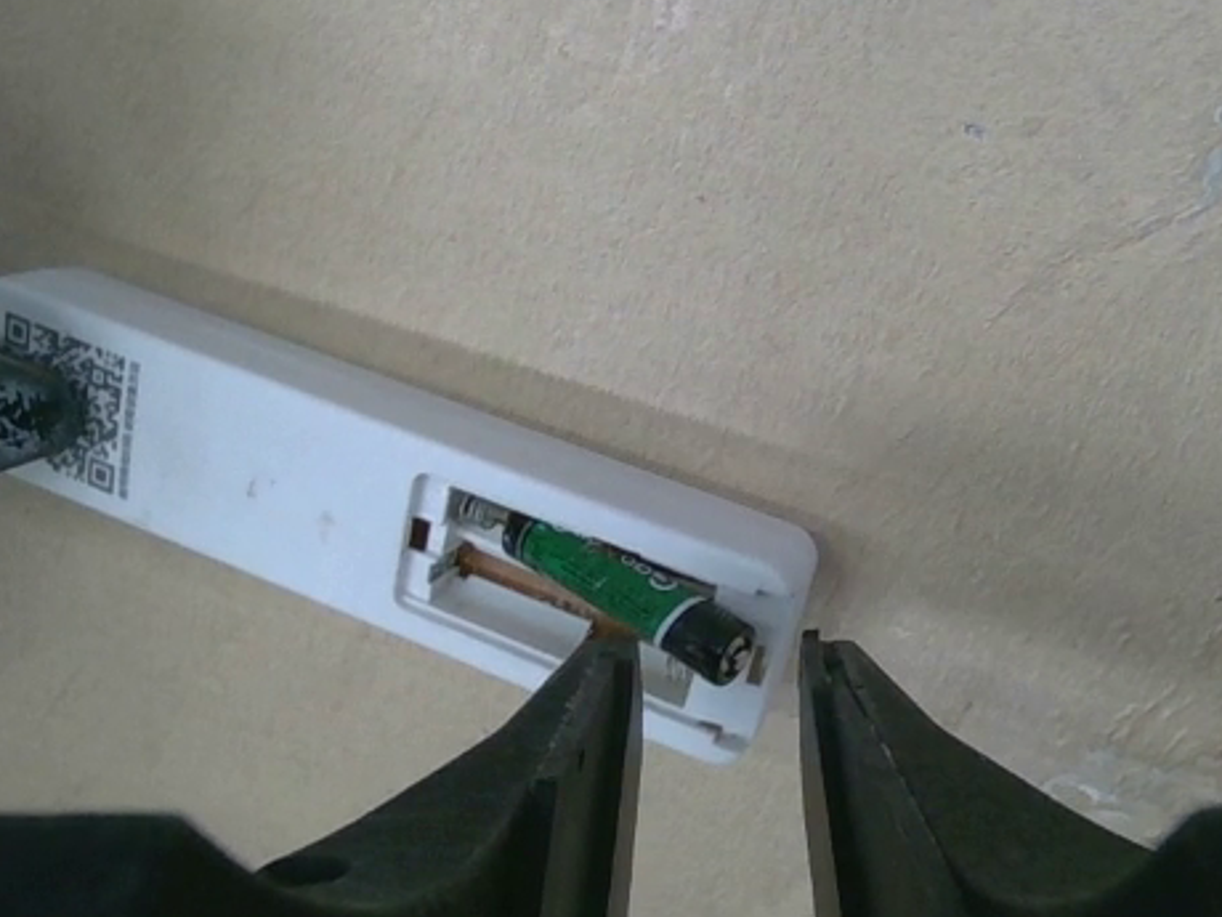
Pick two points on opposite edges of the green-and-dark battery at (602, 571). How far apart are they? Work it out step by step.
Physical span: about 4.3 cm
Endpoints: (510, 513), (746, 662)
Span in the image = sqrt((746 - 510)^2 + (662 - 513)^2) = 279 px
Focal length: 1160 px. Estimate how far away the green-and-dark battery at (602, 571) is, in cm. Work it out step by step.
Distance = focal length * physical span / span in the image = 1160 * 4.3 / 279 = 17.9 cm
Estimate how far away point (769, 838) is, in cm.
20.4
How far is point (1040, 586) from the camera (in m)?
0.179
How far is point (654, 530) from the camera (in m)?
0.169
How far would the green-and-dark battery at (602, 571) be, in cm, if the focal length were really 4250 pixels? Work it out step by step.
Distance = focal length * physical span / span in the image = 4250 * 4.3 / 279 = 65.5 cm
